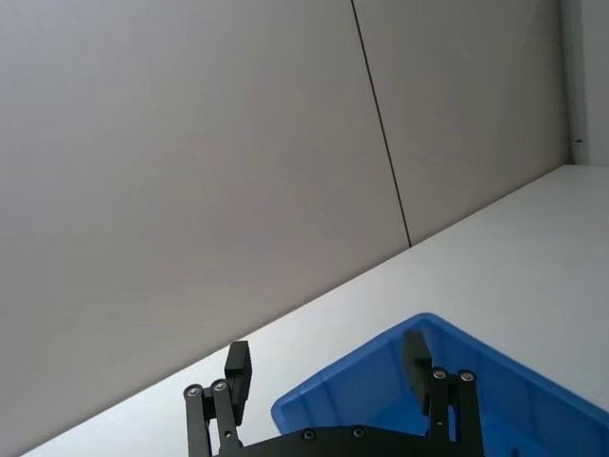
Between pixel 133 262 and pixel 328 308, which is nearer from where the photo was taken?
pixel 133 262

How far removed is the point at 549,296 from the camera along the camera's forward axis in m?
0.43

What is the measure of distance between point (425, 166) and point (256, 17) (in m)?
0.35

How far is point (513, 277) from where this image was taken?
486 mm

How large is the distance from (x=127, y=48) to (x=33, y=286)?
28.5 centimetres

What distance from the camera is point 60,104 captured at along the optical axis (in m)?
0.40

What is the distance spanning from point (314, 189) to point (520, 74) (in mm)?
452

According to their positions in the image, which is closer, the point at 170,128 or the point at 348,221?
the point at 170,128

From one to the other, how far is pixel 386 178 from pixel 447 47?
235 millimetres

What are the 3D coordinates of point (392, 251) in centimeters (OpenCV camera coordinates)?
(14.6, 4.9, 63.4)

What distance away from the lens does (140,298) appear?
46.3cm

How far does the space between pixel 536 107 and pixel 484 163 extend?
0.16 m

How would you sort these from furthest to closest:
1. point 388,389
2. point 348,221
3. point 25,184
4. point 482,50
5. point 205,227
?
point 482,50
point 348,221
point 205,227
point 25,184
point 388,389

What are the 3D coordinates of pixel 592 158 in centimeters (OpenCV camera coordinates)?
(54.7, -12.2, 70.9)

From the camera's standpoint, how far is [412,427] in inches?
12.64

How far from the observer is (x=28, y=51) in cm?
38.3

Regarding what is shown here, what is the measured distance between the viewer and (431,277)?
545mm

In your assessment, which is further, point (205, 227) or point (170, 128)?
point (205, 227)

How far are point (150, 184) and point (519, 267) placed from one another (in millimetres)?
490

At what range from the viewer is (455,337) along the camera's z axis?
0.32 meters

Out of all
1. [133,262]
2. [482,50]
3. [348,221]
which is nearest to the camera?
[133,262]

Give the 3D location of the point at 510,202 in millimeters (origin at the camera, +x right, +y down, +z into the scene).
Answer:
(378, -37, 690)

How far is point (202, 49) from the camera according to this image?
17.88 inches
